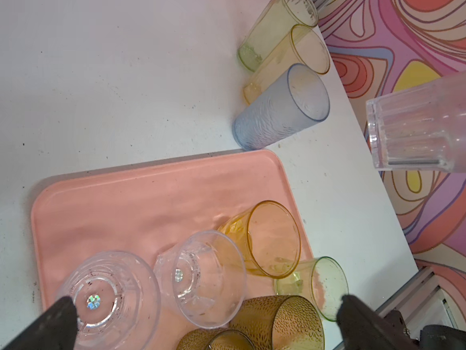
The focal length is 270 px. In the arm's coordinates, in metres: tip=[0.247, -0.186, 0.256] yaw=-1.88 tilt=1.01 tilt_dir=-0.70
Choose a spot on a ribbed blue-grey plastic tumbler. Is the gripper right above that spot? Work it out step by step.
Ribbed blue-grey plastic tumbler: pixel (291, 106)
Spot straight below the gripper: (89, 298)
Offset right in the picture ~ 0.190 m
Offset up in the picture ~ 0.209 m
Picture right, in the arm's axes = (cos(yaw), sin(yaw)) = (cos(-1.88), sin(-1.88)) = (-0.304, -0.953)
Picture up, in the arm's axes = (-sin(yaw), cos(yaw)) = (0.953, -0.304)
Move = offset right * picture right + offset up * picture up = 0.190 * (-0.304, -0.953) + 0.209 * (0.953, -0.304) = (0.141, -0.245) m
Target = tip + move = (0.247, -0.186) + (0.141, -0.245) = (0.388, -0.431) m
Distance to move = sqrt(0.141**2 + (-0.245)**2) = 0.283 m
Lined up (within 0.02 m)? 0.283 >= 0.02, so no
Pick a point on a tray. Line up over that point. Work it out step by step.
Tray: pixel (136, 211)
Spot straight below the gripper: (89, 298)
Offset right in the picture ~ 0.040 m
Offset up in the picture ~ 0.091 m
Picture right, in the arm's axes = (cos(yaw), sin(yaw)) = (cos(-1.88), sin(-1.88)) = (-0.304, -0.953)
Picture up, in the arm's axes = (-sin(yaw), cos(yaw)) = (0.953, -0.304)
Move = offset right * picture right + offset up * picture up = 0.040 * (-0.304, -0.953) + 0.091 * (0.953, -0.304) = (0.075, -0.066) m
Target = tip + move = (0.247, -0.186) + (0.075, -0.066) = (0.322, -0.252) m
Distance to move = sqrt(0.075**2 + (-0.066)**2) = 0.100 m
Already lined up (within 0.02 m)? 0.100 >= 0.02, so no
